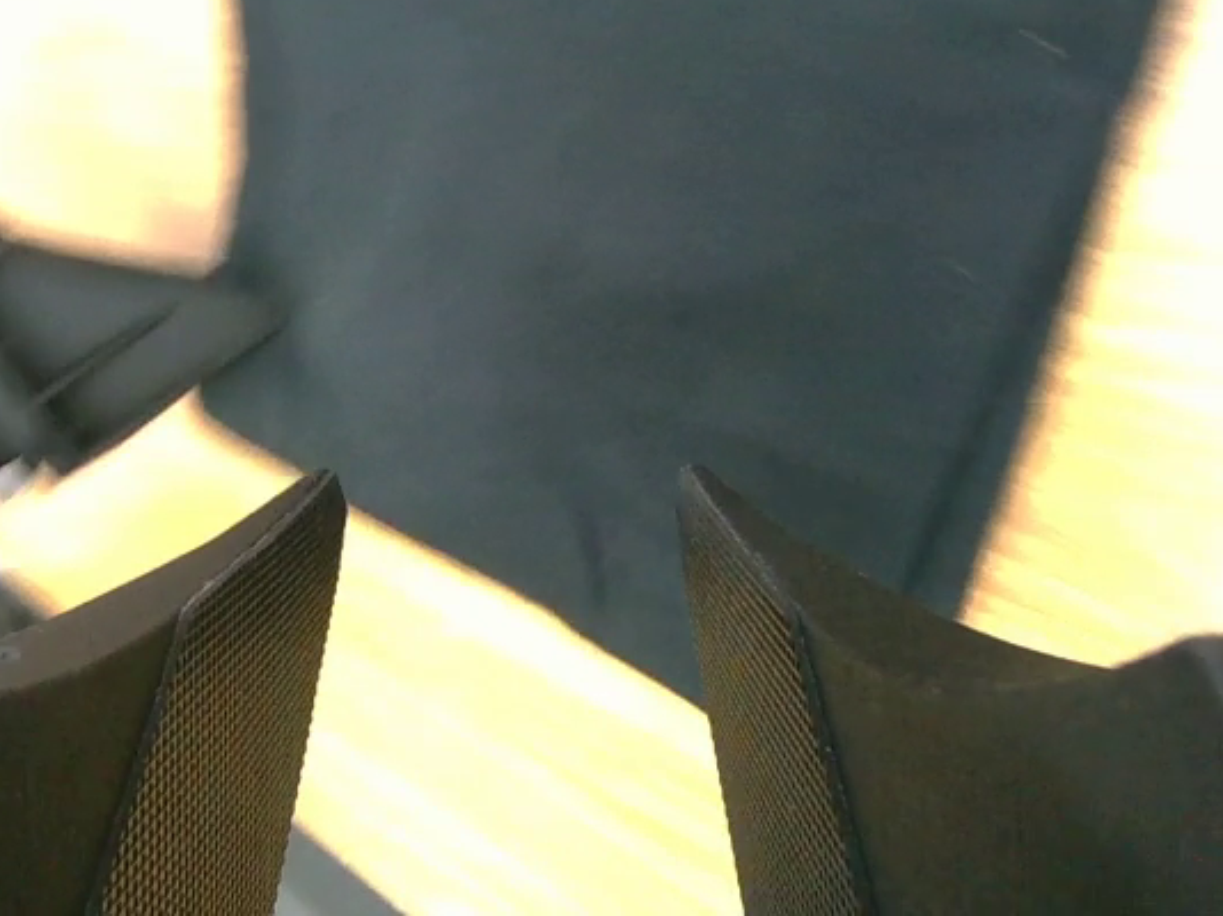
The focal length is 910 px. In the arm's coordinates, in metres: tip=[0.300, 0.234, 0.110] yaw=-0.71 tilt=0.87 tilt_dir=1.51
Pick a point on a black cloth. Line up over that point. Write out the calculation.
Black cloth: at (679, 138)
Spot straight below the gripper: (721, 391)
Offset right in the picture ≈ -0.010 m
Offset up in the picture ≈ 0.058 m
Picture right, in the arm's axes = (cos(yaw), sin(yaw)) = (cos(-0.71), sin(-0.71)) = (0.758, -0.652)
Picture up, in the arm's axes = (-sin(yaw), cos(yaw)) = (0.652, 0.758)
Move = offset right * picture right + offset up * picture up = -0.010 * (0.758, -0.652) + 0.058 * (0.652, 0.758) = (0.030, 0.050) m
Goal = tip + move = (0.300, 0.234) + (0.030, 0.050) = (0.330, 0.284) m
Distance to move = sqrt(0.030^2 + 0.050^2) = 0.058 m
Lined up before moving (within 0.02 m)? 0.058 >= 0.02, so no
